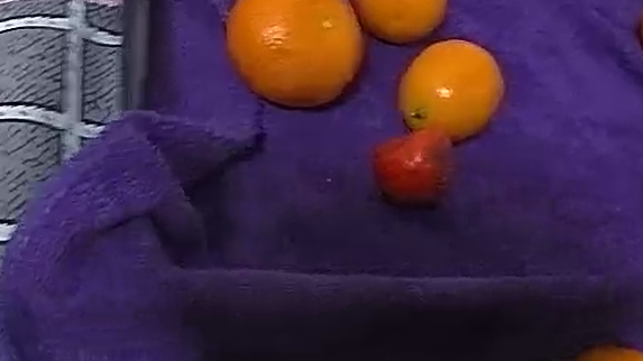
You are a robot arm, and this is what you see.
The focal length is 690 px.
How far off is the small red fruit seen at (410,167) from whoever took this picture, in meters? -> 0.190 meters
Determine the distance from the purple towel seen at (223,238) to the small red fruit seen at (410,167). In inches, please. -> 2.2 inches
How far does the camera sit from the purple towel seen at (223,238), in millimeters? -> 181 millimeters
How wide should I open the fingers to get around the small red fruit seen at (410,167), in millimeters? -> 22 millimeters
